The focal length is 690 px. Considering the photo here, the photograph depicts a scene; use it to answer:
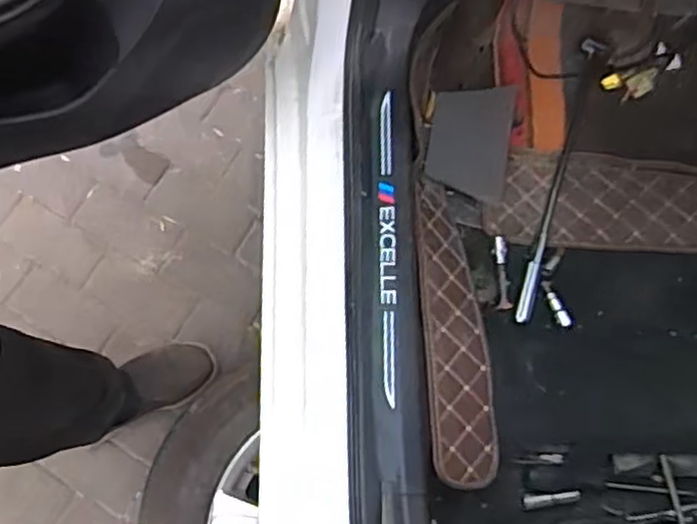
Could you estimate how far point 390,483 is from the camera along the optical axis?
30.64 inches

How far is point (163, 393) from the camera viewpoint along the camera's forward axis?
3.577 feet

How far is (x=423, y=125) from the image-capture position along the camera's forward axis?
3.501 ft

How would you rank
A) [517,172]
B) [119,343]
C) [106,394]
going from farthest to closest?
1. [119,343]
2. [517,172]
3. [106,394]

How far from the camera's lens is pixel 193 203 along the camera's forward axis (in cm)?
128.4

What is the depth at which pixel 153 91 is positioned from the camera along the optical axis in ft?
2.690

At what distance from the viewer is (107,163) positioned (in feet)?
4.190

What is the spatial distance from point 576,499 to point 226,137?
865mm

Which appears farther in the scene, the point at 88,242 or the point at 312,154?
the point at 88,242

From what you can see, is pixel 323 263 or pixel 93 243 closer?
pixel 323 263

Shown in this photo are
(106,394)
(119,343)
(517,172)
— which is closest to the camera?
(106,394)

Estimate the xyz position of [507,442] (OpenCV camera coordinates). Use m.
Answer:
(0.211, 0.246, 0.955)

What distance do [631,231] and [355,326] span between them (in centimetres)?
45.3

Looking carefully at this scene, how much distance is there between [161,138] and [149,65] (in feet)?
1.802

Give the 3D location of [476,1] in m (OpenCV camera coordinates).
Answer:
(0.177, -0.373, 1.083)

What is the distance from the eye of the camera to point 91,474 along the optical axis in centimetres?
109.5

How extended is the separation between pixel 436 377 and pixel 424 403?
0.035m

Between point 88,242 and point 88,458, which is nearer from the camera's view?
point 88,458

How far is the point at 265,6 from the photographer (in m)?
0.814

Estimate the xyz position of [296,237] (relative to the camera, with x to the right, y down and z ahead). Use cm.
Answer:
(-8.2, -3.5, 103.7)

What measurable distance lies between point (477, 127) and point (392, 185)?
236mm

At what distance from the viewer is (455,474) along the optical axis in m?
0.857

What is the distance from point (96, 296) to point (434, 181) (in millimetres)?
632
